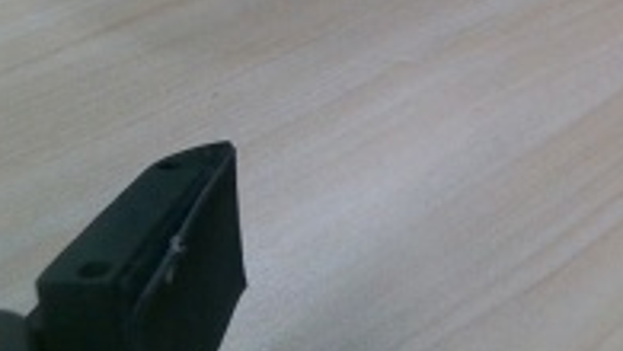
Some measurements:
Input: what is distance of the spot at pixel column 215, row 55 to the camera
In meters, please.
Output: 0.177 meters
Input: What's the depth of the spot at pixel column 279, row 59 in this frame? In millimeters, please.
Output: 178 millimeters
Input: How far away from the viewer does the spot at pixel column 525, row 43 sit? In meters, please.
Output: 0.187 meters
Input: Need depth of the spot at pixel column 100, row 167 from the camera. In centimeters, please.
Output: 16.1 centimeters
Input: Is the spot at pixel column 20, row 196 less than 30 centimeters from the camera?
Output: yes
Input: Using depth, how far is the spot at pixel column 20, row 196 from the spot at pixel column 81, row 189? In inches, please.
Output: 0.5 inches
